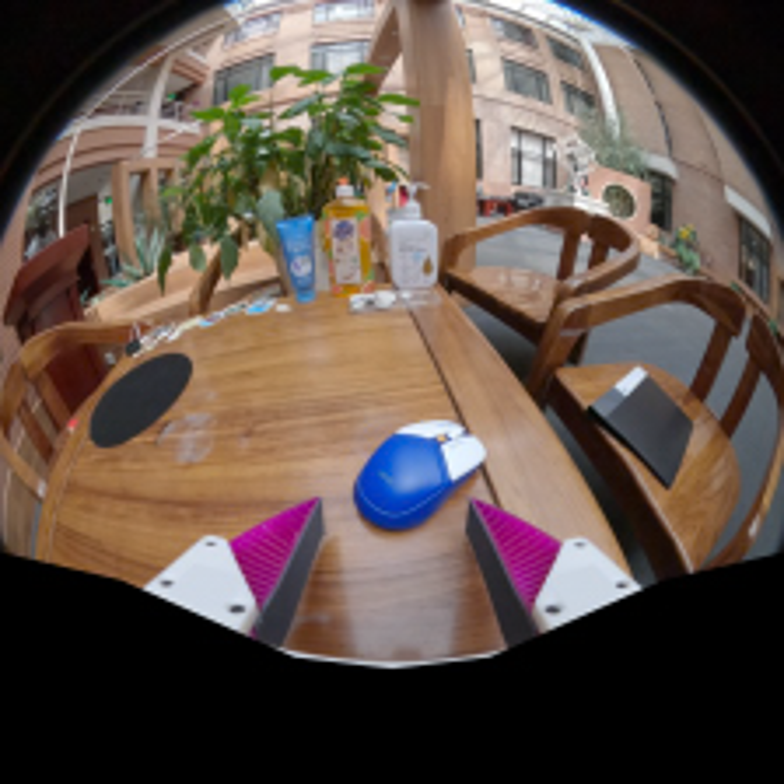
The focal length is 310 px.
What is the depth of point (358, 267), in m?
0.50
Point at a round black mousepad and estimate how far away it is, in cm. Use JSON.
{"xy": [141, 397], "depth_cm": 32.8}
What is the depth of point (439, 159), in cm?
121.1
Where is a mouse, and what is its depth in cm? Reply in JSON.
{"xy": [421, 463], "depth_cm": 20.0}
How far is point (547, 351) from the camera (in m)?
0.61
